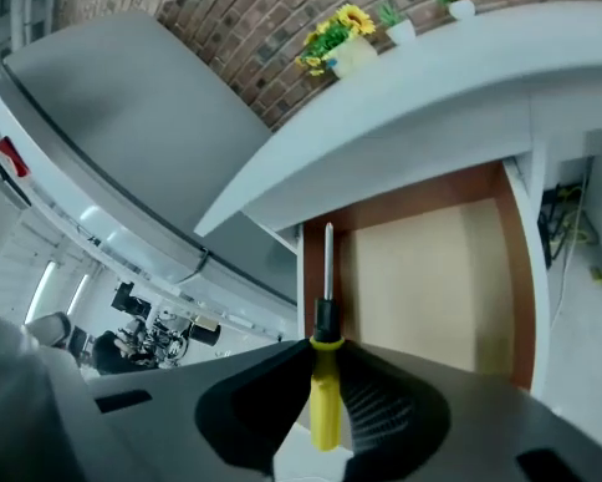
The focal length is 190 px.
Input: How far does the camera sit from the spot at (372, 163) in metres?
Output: I'd say 0.138 meters.
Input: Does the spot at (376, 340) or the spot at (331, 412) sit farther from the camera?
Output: The farther one is the spot at (376, 340).
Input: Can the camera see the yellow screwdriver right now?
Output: yes
